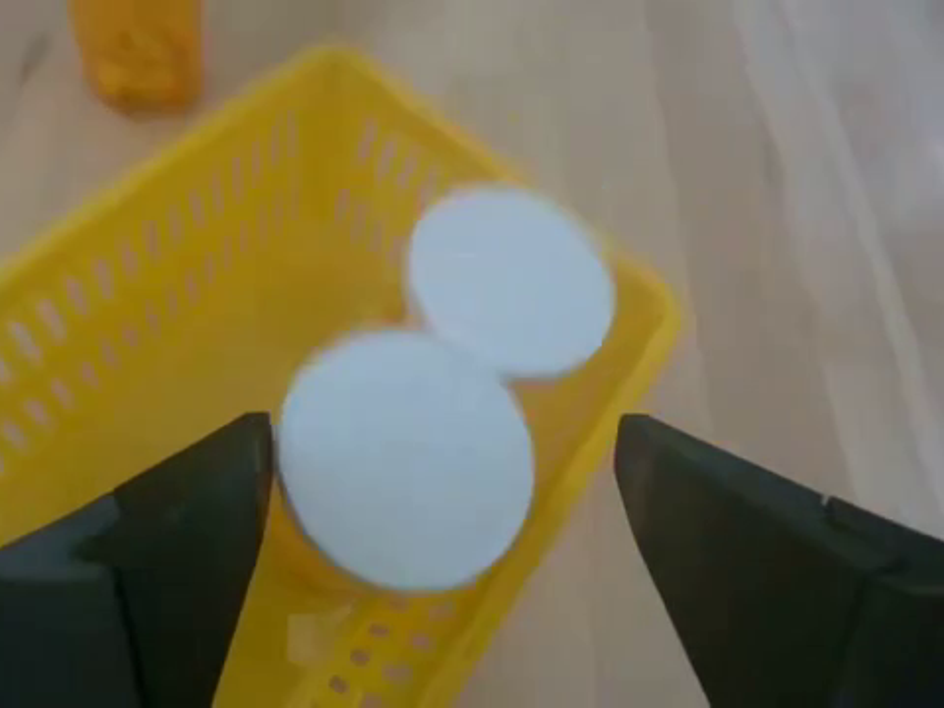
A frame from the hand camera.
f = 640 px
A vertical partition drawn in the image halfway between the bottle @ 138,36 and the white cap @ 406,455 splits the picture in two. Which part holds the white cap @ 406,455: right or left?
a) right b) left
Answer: a
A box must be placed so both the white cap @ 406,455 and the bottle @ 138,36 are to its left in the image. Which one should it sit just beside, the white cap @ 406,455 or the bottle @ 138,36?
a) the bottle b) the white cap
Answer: b
